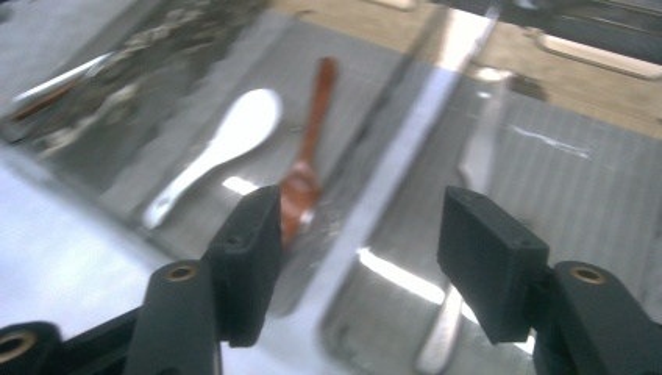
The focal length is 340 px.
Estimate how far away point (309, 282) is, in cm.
22.7
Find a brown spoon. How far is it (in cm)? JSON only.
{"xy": [300, 186], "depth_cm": 23.8}
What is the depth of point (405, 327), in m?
0.210
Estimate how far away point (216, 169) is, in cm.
27.0
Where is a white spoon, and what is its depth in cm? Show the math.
Pixel: (247, 127)
Edge pixels: (144, 226), (276, 94)
Span in pixels = sqrt((276 - 144)^2 + (226 - 94)^2) = 187 px
Physical span ≈ 14.0 cm
Distance = focal length * physical span / span in pixels = 340 * 14.0 / 187 = 25.5 cm
